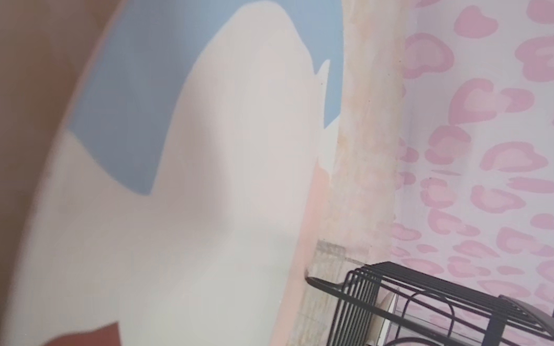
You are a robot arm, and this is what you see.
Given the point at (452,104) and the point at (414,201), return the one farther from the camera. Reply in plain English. The farther one is the point at (414,201).
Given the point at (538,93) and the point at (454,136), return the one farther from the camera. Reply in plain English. The farther one is the point at (454,136).
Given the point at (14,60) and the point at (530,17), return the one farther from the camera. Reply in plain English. The farther one is the point at (530,17).
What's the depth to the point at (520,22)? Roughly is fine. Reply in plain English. 42 cm or so.
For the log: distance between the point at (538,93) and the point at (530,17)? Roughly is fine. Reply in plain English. Roughly 9 cm in a straight line.
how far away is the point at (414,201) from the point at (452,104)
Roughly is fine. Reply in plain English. approx 21 cm
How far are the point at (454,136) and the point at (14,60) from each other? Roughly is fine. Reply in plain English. I'd say 56 cm.
